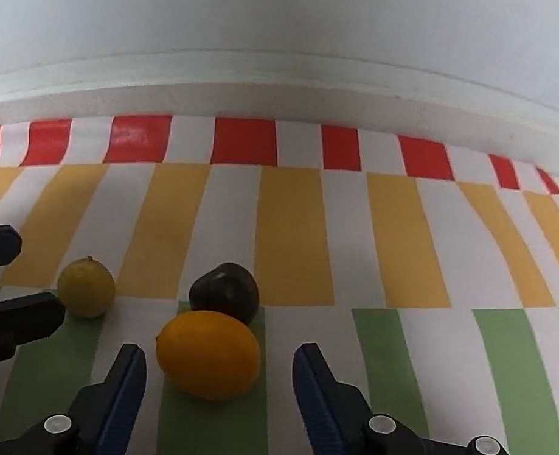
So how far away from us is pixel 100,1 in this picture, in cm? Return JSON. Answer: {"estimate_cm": 19.9}
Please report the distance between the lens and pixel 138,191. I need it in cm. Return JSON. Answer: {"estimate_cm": 21.1}
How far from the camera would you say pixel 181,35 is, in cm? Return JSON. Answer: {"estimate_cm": 22.6}
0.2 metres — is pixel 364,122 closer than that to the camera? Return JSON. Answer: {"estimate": false}
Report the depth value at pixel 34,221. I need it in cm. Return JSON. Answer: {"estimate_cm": 18.5}
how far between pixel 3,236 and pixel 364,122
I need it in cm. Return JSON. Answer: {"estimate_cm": 23.6}
